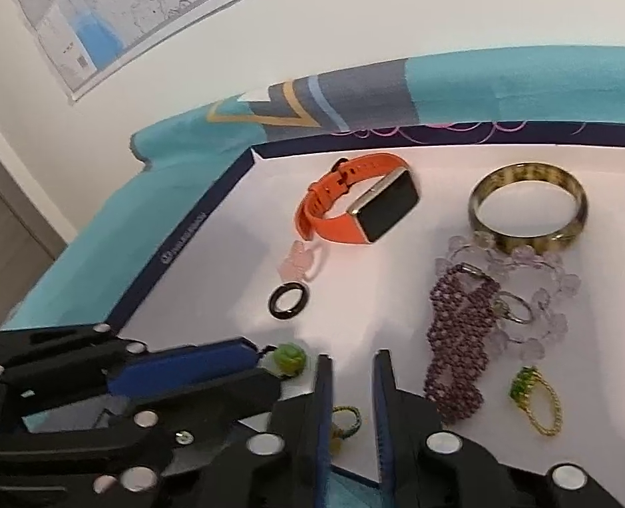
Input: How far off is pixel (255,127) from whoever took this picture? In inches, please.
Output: Maybe 15.8 inches.
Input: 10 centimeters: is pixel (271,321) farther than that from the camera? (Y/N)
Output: Y
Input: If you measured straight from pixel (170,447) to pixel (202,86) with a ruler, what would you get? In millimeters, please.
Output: I get 416 millimeters.
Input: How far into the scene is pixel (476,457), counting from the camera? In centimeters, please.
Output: It's about 6.9 centimeters away.
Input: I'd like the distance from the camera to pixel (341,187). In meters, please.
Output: I'd estimate 0.255 meters.
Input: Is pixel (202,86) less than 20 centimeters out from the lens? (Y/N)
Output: N
